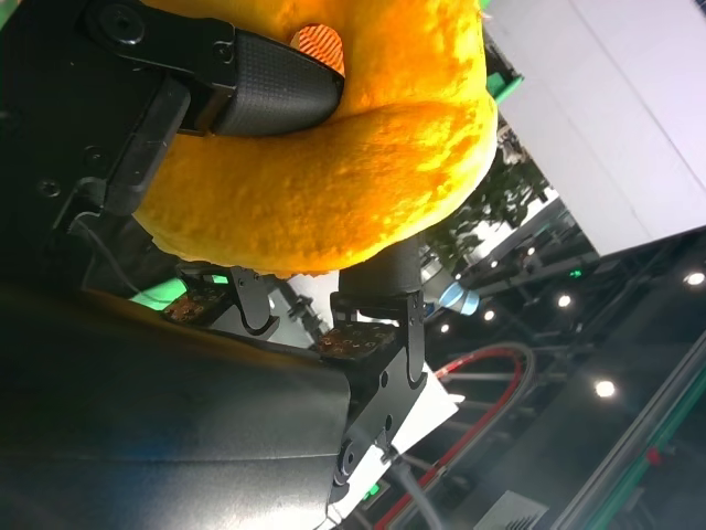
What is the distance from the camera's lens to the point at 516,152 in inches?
126.63

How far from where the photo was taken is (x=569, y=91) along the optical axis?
229.5cm

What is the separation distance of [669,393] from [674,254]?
2.094m

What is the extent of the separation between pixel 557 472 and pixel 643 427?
0.745 m

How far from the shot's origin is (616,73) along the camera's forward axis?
6.827 ft

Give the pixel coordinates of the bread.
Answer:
(330, 154)

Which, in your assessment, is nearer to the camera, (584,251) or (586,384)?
(586,384)

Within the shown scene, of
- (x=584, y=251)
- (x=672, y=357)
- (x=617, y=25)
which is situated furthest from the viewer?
(x=584, y=251)

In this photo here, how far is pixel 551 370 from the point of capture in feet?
14.436

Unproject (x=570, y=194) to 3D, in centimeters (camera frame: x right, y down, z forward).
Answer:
(130.7, -42.6, 263.0)

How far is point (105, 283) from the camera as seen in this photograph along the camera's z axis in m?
0.743

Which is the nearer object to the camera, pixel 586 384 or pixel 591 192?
pixel 591 192

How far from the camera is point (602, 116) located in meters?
2.231

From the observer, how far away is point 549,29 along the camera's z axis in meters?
2.197

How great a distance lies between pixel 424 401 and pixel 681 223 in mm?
1643

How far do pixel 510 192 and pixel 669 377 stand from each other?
6.974 ft

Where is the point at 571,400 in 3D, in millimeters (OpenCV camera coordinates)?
(1928, 1234, 3851)

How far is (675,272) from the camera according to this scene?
4.235 meters
